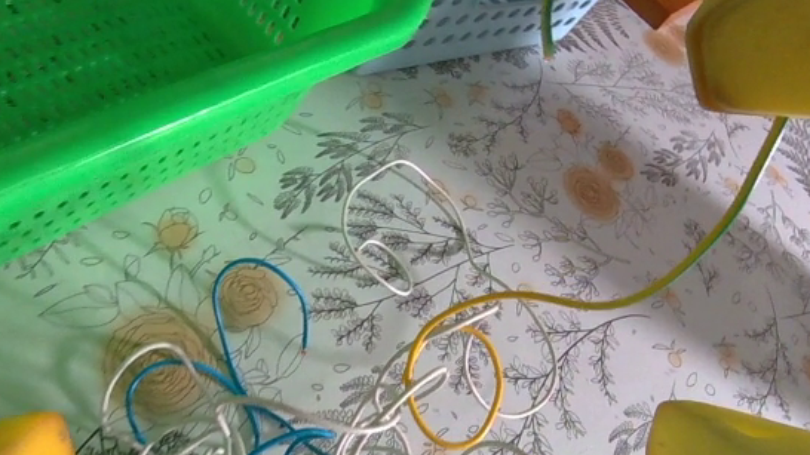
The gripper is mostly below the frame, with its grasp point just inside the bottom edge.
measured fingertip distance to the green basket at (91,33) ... 9.7 inches
